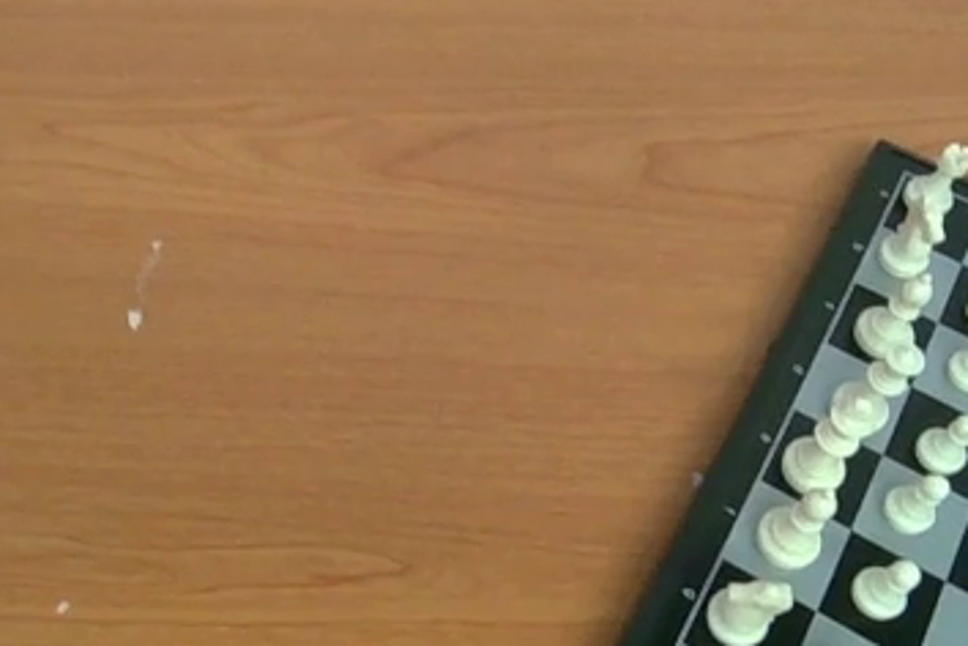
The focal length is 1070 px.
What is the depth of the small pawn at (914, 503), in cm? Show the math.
True span ~ 2.1 cm
Edge pixels: (892, 526), (940, 477)
Span in pixels = sqrt((940 - 892)**2 + (526 - 477)**2) = 69 px
Depth = focal length * true span / span in pixels = 1070 * 2.1 / 69 = 32.6 cm
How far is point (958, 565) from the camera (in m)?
0.34
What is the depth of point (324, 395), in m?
0.38
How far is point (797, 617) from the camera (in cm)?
32.4
